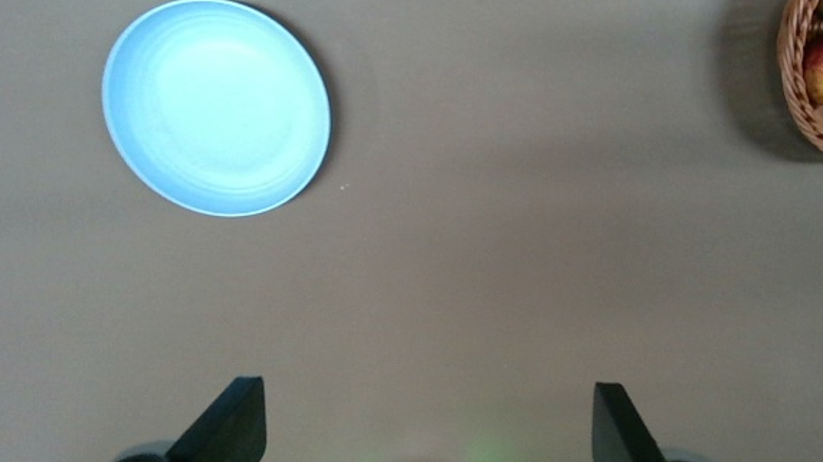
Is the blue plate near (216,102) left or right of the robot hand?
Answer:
It's left for the blue plate.
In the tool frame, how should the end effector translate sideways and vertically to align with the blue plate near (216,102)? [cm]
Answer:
Move 22.1 cm to the left and 12.4 cm up.
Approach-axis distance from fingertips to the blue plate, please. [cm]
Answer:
36.4 cm along the approach axis.
